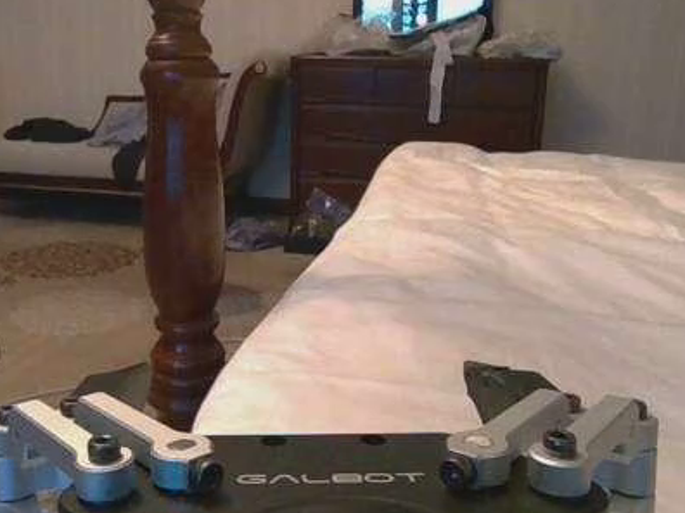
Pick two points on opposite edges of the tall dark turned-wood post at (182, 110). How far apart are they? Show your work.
Actual size: about 7.3 cm
Edges: (150, 112), (214, 110)
Size in the image = sqrt((214 - 150)^2 + (112 - 110)^2) = 64 px
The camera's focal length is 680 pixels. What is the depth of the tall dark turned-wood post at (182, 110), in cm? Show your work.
Depth = focal length * actual size / size in the image = 680 * 7.3 / 64 = 77.6 cm
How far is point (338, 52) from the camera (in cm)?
326.3
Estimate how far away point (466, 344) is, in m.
0.517
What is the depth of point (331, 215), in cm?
327.4
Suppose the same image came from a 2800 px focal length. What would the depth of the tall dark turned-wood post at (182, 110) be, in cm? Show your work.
Depth = focal length * actual size / size in the image = 2800 * 7.3 / 64 = 319.4 cm
